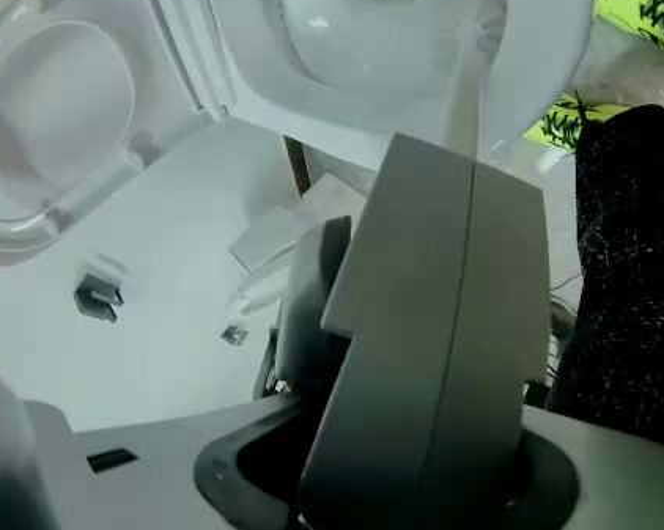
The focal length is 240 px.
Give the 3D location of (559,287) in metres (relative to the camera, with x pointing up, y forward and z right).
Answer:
(-0.074, 0.620, 0.819)

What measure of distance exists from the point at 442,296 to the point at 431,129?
0.175m

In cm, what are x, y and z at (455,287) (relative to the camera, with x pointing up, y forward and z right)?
(-0.8, 7.7, 4.4)

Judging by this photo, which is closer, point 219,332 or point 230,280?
point 230,280

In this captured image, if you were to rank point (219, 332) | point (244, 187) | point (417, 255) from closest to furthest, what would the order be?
point (417, 255) → point (244, 187) → point (219, 332)

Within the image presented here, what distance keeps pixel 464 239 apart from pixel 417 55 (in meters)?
0.360

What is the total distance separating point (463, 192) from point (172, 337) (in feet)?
5.507

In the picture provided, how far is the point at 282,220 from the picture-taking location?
1.111 metres

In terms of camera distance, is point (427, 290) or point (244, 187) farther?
point (244, 187)

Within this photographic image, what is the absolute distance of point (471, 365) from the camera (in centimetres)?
6.2

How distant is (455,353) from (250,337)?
226.5 cm

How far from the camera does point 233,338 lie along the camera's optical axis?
1841mm

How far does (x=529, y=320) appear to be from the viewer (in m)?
0.065

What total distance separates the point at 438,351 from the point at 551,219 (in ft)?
2.495

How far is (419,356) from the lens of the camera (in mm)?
66

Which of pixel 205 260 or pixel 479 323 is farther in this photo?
pixel 205 260

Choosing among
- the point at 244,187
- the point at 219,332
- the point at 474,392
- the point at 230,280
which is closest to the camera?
the point at 474,392

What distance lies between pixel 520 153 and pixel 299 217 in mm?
900

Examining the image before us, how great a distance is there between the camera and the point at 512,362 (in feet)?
0.197

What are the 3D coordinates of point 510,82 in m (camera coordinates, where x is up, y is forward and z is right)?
(0.122, 0.105, 0.107)

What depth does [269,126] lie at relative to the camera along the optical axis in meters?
0.375

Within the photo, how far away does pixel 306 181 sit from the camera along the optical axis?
1440 mm

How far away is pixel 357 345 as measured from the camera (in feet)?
0.231
